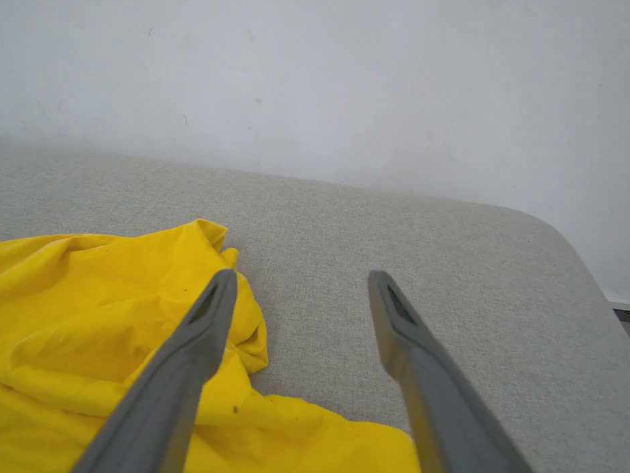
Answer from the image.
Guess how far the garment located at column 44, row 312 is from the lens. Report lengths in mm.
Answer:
246 millimetres.
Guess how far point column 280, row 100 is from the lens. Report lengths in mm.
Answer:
498 millimetres.
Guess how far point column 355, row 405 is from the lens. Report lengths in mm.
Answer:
232 millimetres.
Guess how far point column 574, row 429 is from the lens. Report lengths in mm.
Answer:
244 millimetres.
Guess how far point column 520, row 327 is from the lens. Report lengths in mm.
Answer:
301 millimetres.
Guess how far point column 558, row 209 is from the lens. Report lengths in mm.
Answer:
581 millimetres.
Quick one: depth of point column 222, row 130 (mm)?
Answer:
546 millimetres.
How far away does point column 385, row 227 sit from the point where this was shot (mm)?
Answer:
382 millimetres.
